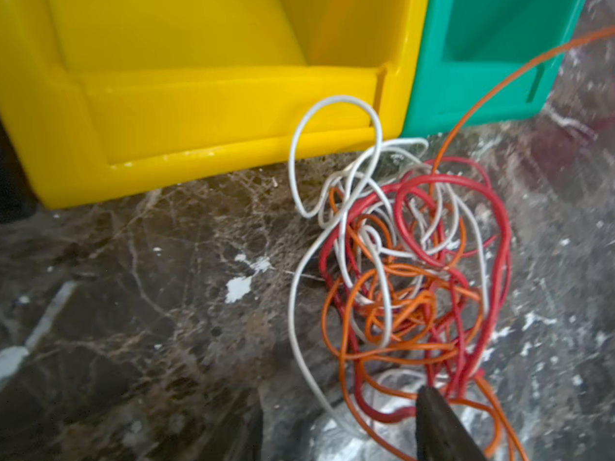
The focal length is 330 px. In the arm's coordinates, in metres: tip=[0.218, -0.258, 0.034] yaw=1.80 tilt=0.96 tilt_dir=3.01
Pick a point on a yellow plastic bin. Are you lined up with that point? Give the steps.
Yellow plastic bin: pixel (158, 47)
Spot straight below the gripper: (303, 399)
Gap right in the picture ≈ -0.069 m
Gap up in the picture ≈ 0.121 m
Picture right, in the arm's axes = (cos(yaw), sin(yaw)) = (cos(1.80), sin(1.80)) = (-0.227, 0.974)
Picture up, in the arm's axes = (-sin(yaw), cos(yaw)) = (-0.974, -0.227)
Move = gap right × picture right + gap up × picture up = -0.069 × (-0.227, 0.974) + 0.121 × (-0.974, -0.227) = (-0.102, -0.095) m
Target = tip + move = (0.218, -0.258) + (-0.102, -0.095) = (0.116, -0.353) m
Length of the move = √((-0.102)² + (-0.095)²) = 0.139 m
Lined up (within 0.02 m)? 0.139 ≥ 0.02, so no
